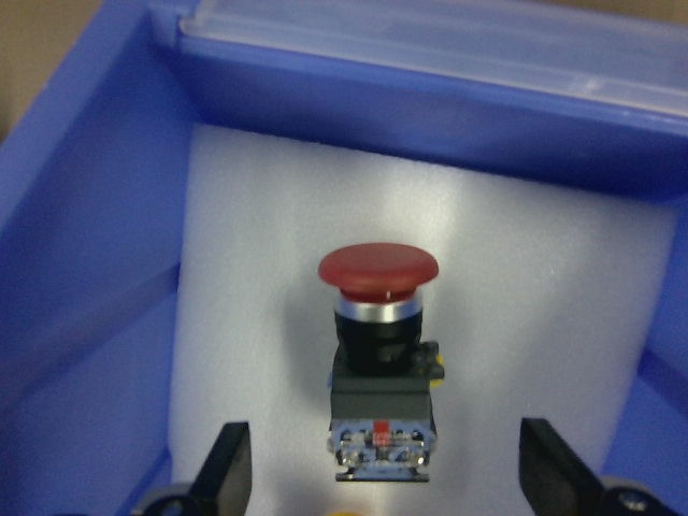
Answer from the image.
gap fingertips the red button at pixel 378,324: 3.7 centimeters
